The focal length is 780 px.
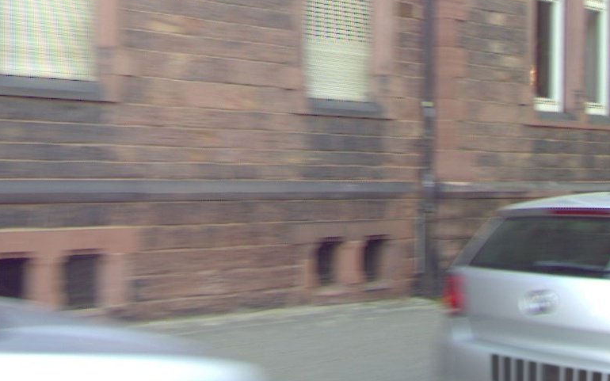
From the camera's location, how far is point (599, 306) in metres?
3.95

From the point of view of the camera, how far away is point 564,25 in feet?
33.6

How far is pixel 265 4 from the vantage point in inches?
290

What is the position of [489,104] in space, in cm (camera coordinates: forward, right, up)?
(919, 197, 93)

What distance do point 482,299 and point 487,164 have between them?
197 inches

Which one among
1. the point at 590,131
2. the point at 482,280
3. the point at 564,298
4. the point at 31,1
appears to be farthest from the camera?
the point at 590,131

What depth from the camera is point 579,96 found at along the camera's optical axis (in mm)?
10362

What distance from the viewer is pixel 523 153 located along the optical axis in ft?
31.7

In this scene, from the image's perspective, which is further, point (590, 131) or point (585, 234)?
point (590, 131)

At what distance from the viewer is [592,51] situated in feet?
36.1

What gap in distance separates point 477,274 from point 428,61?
4.56m

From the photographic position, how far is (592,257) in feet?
13.4

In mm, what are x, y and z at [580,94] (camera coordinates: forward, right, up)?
(10858, 3439, 1201)

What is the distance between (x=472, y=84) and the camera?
899cm

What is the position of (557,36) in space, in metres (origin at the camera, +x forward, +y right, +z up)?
(10.29, 3.01, 1.82)

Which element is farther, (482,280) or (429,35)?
(429,35)

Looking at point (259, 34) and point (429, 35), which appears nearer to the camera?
point (259, 34)

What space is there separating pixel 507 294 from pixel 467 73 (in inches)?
198

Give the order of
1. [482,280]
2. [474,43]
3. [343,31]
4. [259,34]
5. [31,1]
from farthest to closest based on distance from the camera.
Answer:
1. [474,43]
2. [343,31]
3. [259,34]
4. [31,1]
5. [482,280]

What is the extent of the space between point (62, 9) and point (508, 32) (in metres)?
5.34

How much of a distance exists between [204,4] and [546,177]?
493 cm

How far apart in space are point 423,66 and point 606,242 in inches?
190

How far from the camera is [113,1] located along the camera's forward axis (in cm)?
627
